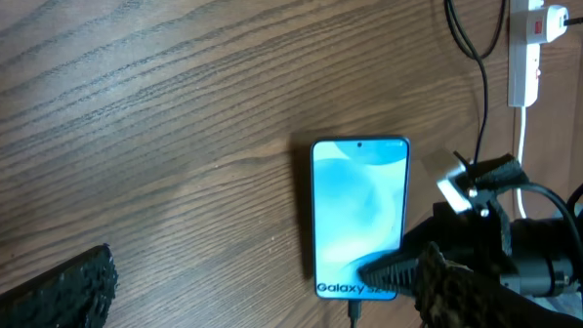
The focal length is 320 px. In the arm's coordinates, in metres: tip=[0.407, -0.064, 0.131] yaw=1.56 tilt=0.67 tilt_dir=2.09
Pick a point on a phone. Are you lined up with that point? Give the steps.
Phone: at (360, 165)
Going straight down, the gripper lands at: (150, 177)
Offset right in the picture ≈ 0.148 m
Offset up in the picture ≈ 0.004 m
Picture right, in the arm's axes = (cos(yaw), sin(yaw)) = (cos(1.56), sin(1.56)) = (0.011, 1.000)
Picture up, in the arm's axes = (-sin(yaw), cos(yaw)) = (-1.000, 0.011)
Move = offset right × picture right + offset up × picture up = 0.148 × (0.011, 1.000) + 0.004 × (-1.000, 0.011) = (-0.002, 0.148) m
Goal = tip + move = (0.407, -0.064) + (-0.002, 0.148) = (0.405, 0.084) m
Distance to move = √((-0.002)² + 0.148²) = 0.148 m
Lined up (within 0.02 m)? 0.148 ≥ 0.02, so no
